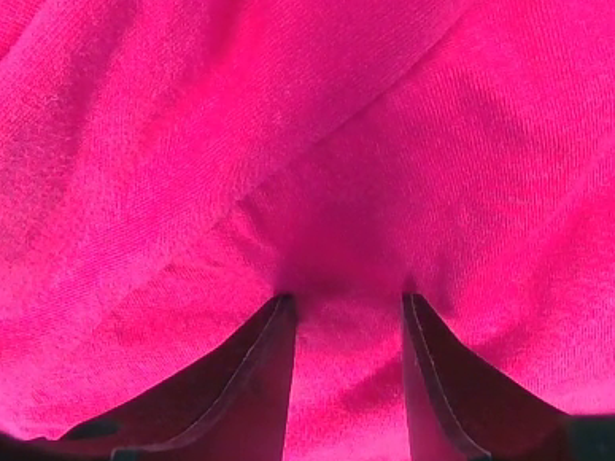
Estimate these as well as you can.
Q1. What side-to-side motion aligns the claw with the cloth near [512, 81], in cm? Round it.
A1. 3 centimetres to the right

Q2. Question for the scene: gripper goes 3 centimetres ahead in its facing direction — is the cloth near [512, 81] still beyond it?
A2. no

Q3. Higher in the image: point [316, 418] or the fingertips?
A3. the fingertips

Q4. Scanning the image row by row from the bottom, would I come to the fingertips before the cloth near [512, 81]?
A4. yes

